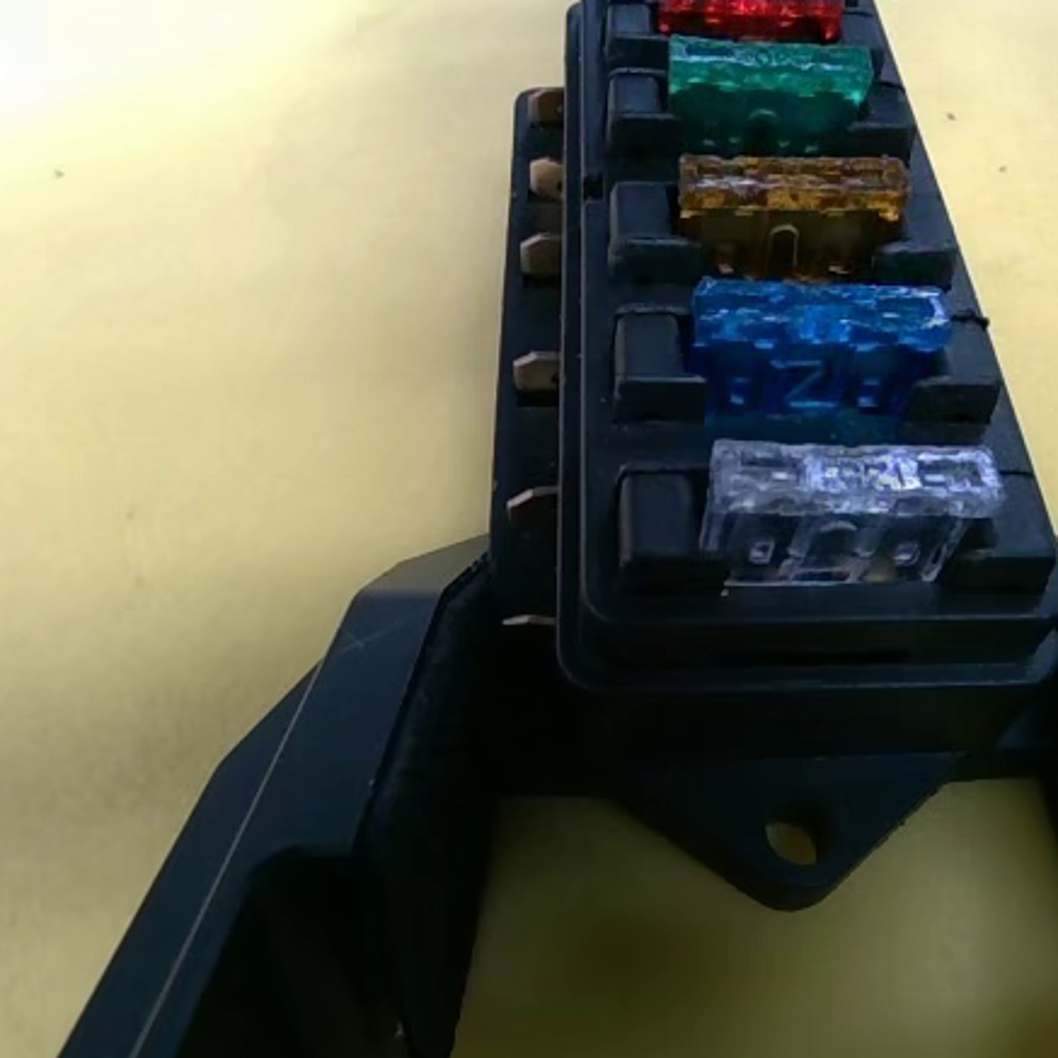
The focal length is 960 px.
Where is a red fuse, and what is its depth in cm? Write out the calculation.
Location: (700, 3)
Edges: (658, 3), (842, 11)
Apparent size = √((842 - 658)² + (11 - 3)²) = 184 px
Real size ≈ 2.2 cm
Distance from the camera = focal length × real size / apparent size = 960 × 2.2 / 184 = 11.5 cm
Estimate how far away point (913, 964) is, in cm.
7.8
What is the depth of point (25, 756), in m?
0.089
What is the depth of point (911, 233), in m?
0.099
